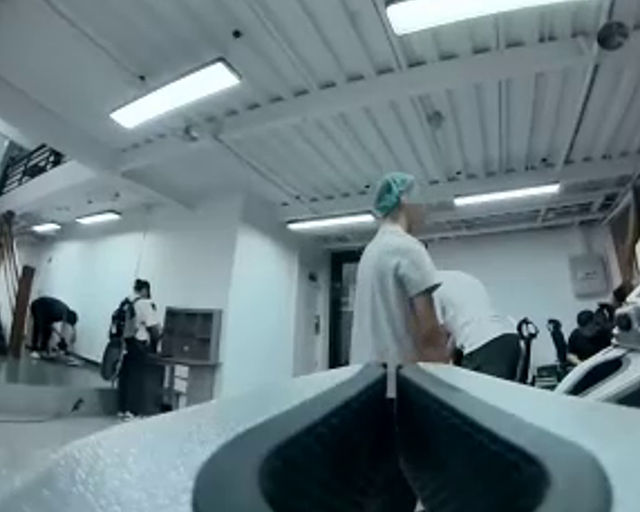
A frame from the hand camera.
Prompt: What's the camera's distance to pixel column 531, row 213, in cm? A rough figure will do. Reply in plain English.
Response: Somewhere near 406 centimeters.

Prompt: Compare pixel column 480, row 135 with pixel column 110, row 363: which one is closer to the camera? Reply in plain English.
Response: Pixel column 480, row 135 is closer.

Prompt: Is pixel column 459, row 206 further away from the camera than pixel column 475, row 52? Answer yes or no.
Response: yes

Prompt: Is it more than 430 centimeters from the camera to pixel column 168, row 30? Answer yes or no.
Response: no

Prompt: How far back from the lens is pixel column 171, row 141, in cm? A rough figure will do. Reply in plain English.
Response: 326 centimeters, roughly.

